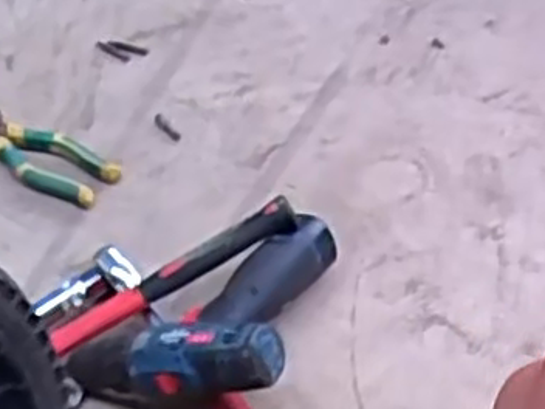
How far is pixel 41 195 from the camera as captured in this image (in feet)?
3.05

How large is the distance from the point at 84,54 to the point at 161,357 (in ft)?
1.50

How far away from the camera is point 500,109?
929 millimetres

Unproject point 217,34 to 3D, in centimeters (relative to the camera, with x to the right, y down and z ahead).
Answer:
(-5.8, -17.9, 105.3)

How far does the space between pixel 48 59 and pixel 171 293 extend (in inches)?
15.01

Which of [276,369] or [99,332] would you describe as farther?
[99,332]

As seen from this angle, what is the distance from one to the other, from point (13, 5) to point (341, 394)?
2.015 feet

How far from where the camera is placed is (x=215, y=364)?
68.6cm

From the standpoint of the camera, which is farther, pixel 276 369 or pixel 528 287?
pixel 528 287

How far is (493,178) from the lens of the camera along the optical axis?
874 mm

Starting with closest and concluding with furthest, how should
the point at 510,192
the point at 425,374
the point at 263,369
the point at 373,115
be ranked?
the point at 263,369
the point at 425,374
the point at 510,192
the point at 373,115

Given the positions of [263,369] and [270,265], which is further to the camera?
[270,265]

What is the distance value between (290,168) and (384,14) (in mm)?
241

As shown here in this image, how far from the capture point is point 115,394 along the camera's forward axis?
774 mm

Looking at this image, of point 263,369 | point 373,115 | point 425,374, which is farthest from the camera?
point 373,115

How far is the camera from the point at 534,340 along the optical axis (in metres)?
0.75

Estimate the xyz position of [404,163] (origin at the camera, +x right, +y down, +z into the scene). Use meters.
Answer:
(0.120, -0.037, 0.899)

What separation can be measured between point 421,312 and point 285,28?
38.9 centimetres

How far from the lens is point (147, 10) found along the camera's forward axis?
3.547ft

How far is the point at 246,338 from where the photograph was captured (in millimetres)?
684

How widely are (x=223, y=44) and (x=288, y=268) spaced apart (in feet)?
1.15

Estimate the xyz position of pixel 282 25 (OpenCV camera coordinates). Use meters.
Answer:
(0.011, -0.189, 1.055)

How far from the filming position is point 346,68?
3.281ft
